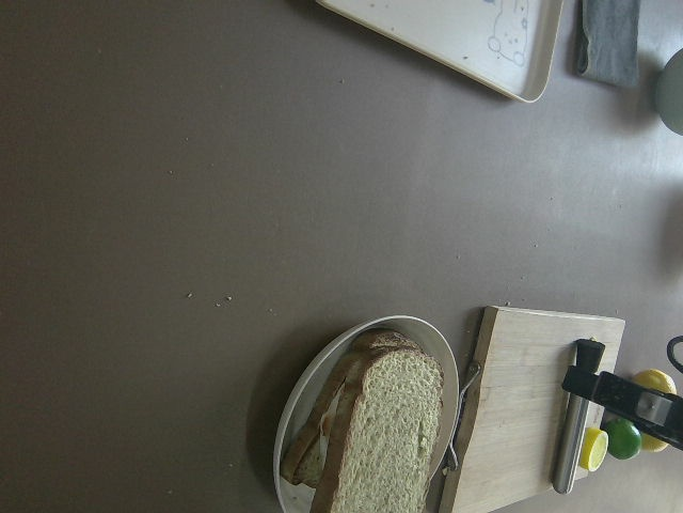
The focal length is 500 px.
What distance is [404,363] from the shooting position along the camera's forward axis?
0.387m

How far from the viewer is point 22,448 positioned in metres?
0.276

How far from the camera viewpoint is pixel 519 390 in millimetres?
564

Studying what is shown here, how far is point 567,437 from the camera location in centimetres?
63.9

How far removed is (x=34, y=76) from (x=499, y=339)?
0.456 m

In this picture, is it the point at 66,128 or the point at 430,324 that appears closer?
the point at 66,128

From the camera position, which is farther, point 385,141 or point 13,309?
point 385,141

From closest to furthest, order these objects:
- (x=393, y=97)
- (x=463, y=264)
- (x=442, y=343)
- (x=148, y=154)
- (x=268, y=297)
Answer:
1. (x=148, y=154)
2. (x=268, y=297)
3. (x=393, y=97)
4. (x=442, y=343)
5. (x=463, y=264)

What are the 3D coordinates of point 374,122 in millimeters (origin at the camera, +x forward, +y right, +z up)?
(391, 25, 108)

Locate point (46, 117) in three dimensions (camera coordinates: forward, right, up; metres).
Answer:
(0.257, -0.153, 0.074)

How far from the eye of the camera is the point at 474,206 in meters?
0.486

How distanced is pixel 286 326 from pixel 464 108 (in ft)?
0.838

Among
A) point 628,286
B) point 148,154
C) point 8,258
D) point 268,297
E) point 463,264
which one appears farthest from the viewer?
point 628,286

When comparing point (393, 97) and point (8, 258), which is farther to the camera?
point (393, 97)

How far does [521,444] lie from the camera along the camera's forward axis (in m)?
0.590

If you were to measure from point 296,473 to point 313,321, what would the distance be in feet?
0.375

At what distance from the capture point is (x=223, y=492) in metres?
0.362

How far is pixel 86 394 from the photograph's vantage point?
29.3cm

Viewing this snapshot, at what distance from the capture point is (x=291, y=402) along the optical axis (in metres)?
0.355

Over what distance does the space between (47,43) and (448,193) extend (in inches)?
12.90

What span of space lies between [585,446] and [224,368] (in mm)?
559

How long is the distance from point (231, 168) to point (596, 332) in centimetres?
55.4

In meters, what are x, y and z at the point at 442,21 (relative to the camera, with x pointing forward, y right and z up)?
(0.412, 0.083, 0.197)
